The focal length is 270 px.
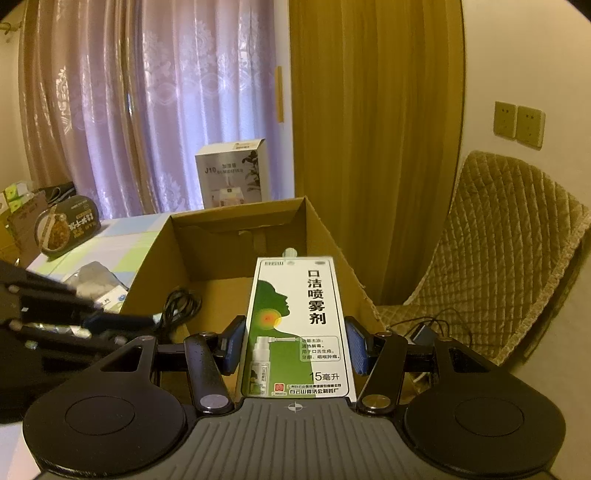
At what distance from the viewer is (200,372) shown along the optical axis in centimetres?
7.0

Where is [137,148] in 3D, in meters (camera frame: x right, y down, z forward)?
(-0.876, -0.597, 1.285)

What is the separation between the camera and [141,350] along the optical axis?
0.260 feet

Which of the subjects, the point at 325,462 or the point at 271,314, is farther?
the point at 271,314

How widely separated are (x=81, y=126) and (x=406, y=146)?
5.688ft

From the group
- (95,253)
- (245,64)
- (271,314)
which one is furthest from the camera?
(245,64)

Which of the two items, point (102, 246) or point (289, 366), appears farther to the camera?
point (102, 246)

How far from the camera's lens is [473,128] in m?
0.600

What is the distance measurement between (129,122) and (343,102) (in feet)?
4.114

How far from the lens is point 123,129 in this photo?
1223 millimetres

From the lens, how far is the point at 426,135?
0.660m

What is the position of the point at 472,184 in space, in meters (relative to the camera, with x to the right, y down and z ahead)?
(0.450, -0.180, 0.580)

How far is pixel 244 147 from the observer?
520mm

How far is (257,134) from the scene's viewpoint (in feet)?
4.471

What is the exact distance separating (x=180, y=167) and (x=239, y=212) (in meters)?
1.293

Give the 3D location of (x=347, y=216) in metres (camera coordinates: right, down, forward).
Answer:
(0.151, -0.113, 0.774)

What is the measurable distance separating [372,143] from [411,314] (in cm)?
51.9

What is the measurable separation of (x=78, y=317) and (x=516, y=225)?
0.686 m

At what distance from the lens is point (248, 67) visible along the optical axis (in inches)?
45.59

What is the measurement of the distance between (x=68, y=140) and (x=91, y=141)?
212 millimetres

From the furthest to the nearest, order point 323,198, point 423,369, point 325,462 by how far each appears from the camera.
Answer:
point 323,198 > point 423,369 > point 325,462

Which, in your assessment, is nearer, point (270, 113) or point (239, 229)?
point (239, 229)

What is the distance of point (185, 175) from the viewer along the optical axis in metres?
1.507
